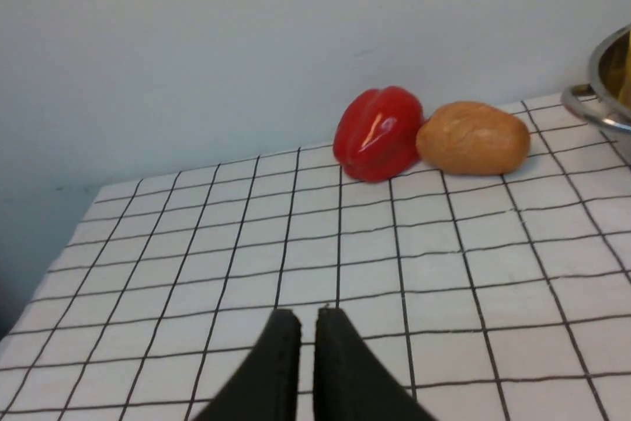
### Can you tell whether the red pepper is broader than 3cm?
[A] Yes [B] No
[A] Yes

### How far away does the red pepper sit from the point where this was shot?
[A] 71.8cm [B] 46.9cm
[B] 46.9cm

